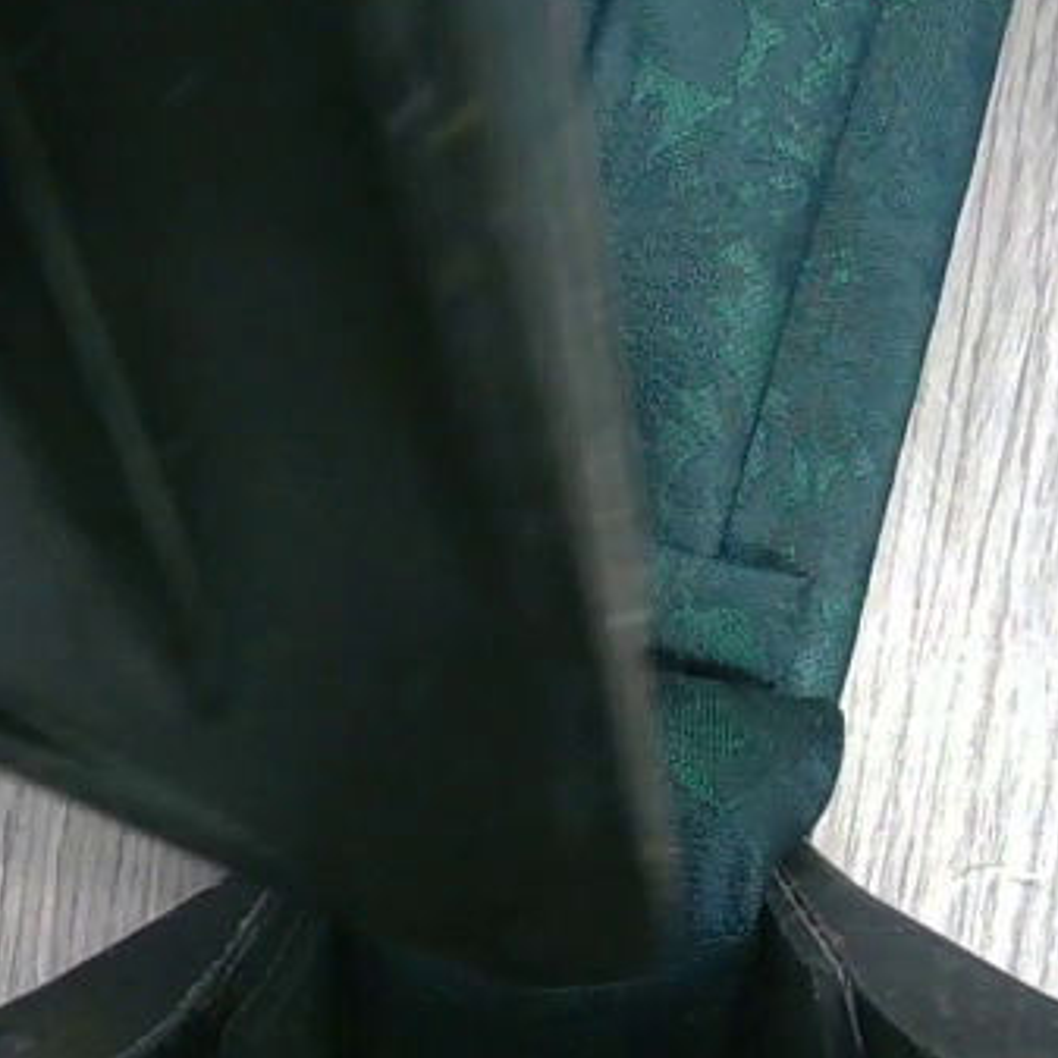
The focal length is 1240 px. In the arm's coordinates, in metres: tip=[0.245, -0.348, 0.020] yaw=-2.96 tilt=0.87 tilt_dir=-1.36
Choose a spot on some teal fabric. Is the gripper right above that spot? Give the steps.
Teal fabric: at (789, 61)
Where the gripper would land: (543, 817)
Gap right in the picture: about 0.026 m
Gap up in the picture: about 0.083 m
Picture right, in the arm's axes = (cos(yaw), sin(yaw)) = (cos(-2.96), sin(-2.96)) = (-0.984, -0.181)
Picture up, in the arm's axes = (-sin(yaw), cos(yaw)) = (0.181, -0.984)
Move = gap right * picture right + gap up * picture up = 0.026 * (-0.984, -0.181) + 0.083 * (0.181, -0.984) = (-0.011, -0.086) m
Goal = tip + move = (0.245, -0.348) + (-0.011, -0.086) = (0.234, -0.434) m
Distance to move = sqrt((-0.011)^2 + (-0.086)^2) = 0.087 m
Lined up (within 0.02 m)? 0.087 >= 0.02, so no
